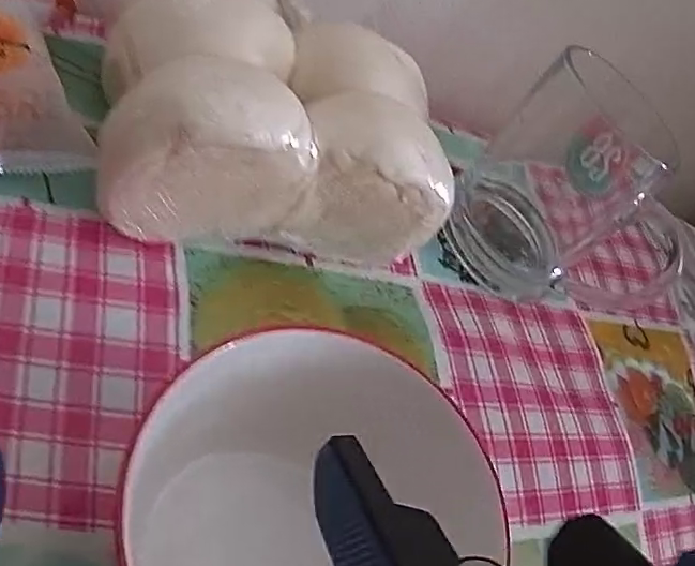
> Distance of the surface at x=159, y=505 from the lens?
About 7.7 in
> Could you figure out which of the red-rimmed white bowl near x=265, y=488 and the surface at x=531, y=270 is farther away?
The surface at x=531, y=270
> Could you estimate how far the surface at x=622, y=408 is from the camera?
About 13.8 in
> Does the surface at x=242, y=239 or the surface at x=483, y=60 sit farther from the camera?
The surface at x=483, y=60
> the depth at the surface at x=227, y=544?
About 7.9 in
> From where this photo was taken, how far away is the surface at x=248, y=216?
About 9.8 in
